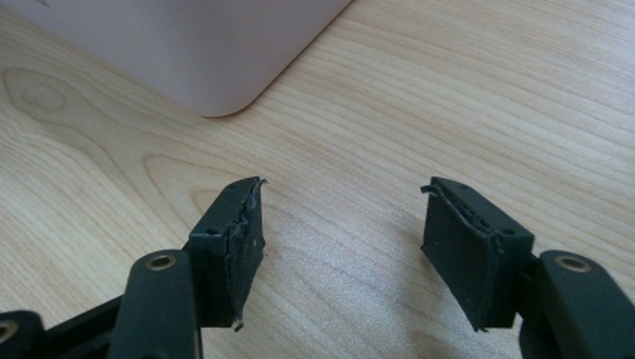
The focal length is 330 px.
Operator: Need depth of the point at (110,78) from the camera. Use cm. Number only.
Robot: 15.5
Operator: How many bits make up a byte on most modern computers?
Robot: Eight bits
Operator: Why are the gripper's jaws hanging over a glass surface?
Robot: It's wood-look, not glass.
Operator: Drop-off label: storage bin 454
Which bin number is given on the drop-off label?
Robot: The label gives bin number 454.
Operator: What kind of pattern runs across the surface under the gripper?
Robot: Wood grain lines
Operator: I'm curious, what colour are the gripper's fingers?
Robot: The gripper's fingers are black.
